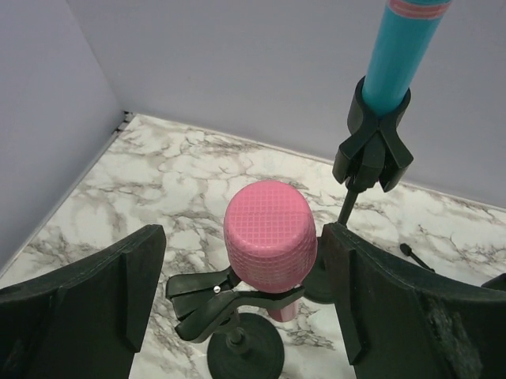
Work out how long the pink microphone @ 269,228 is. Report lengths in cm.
5.4 cm

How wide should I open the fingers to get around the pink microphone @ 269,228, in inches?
1.5 in

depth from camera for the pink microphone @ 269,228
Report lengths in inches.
5.0 in

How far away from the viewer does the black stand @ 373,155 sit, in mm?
229 mm

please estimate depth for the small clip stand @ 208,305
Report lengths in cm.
17.9 cm

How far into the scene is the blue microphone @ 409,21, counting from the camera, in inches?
7.1 in

